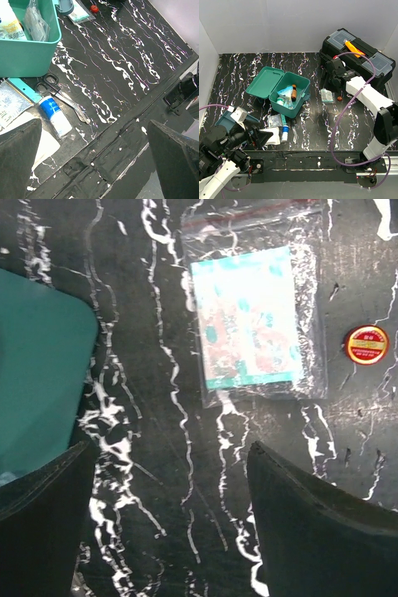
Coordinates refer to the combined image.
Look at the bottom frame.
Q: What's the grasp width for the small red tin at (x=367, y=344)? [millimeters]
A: 26 mm
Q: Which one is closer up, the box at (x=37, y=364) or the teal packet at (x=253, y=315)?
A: The box
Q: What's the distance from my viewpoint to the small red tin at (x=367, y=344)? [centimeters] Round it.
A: 23 cm
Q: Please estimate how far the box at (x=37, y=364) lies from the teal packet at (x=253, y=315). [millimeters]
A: 142 mm
